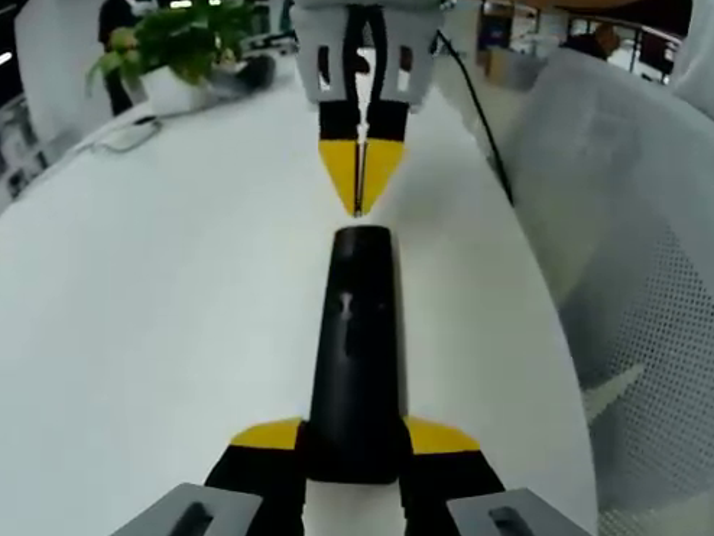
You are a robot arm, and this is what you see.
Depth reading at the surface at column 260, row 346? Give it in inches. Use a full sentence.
The camera sees the surface at column 260, row 346 at a depth of 6 in.

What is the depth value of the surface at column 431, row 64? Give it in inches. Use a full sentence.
Seen from the camera, the surface at column 431, row 64 lies at a depth of 6 in.

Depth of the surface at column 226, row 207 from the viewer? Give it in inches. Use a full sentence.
Looking through the camera, the surface at column 226, row 207 is about 10 in away.

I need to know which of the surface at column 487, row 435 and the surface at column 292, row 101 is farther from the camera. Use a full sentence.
In this photo, of the surface at column 487, row 435 and the surface at column 292, row 101, the more distant one is the surface at column 292, row 101.

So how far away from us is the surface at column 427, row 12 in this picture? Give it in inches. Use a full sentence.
The surface at column 427, row 12 appears at a camera distance of 5 in.

